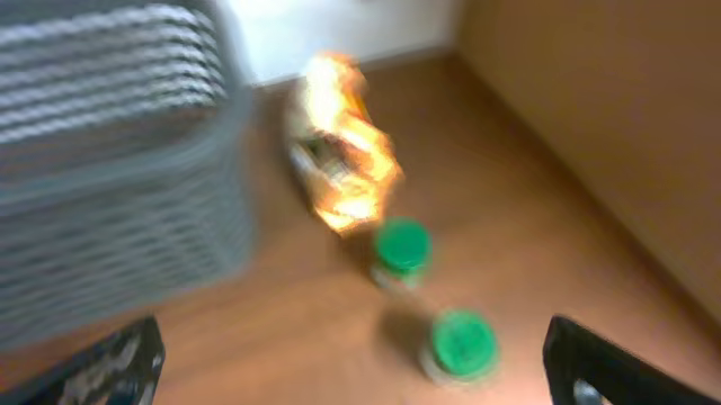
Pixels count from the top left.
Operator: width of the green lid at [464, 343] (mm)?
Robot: about 67 mm
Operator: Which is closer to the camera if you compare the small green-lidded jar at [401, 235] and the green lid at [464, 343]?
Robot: the green lid
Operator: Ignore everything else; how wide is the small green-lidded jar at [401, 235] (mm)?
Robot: about 64 mm
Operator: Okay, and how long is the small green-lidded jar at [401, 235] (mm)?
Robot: about 95 mm
